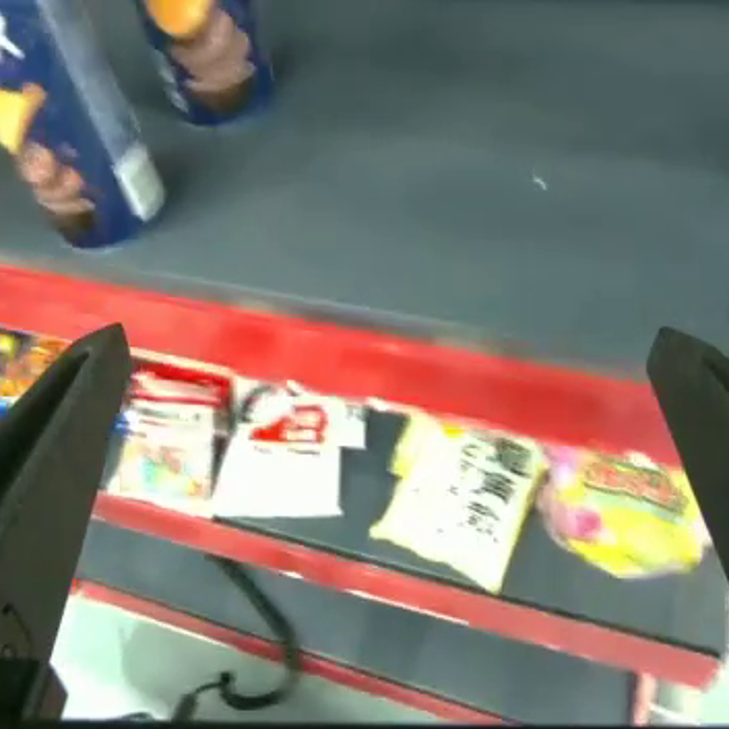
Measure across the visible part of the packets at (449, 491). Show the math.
Physical size ≈ 14.1 cm
Opposite edges: (391, 469), (524, 520)
Size in the image = √((524 − 391)² + (520 − 469)²) = 142 px
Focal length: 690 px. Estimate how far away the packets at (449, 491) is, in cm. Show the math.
Distance from the camera = focal length × physical size ÷ size in the image = 690 × 14.1 ÷ 142 = 68.5 cm
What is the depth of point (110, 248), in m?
0.380
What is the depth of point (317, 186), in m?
0.393
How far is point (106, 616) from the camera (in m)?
1.171
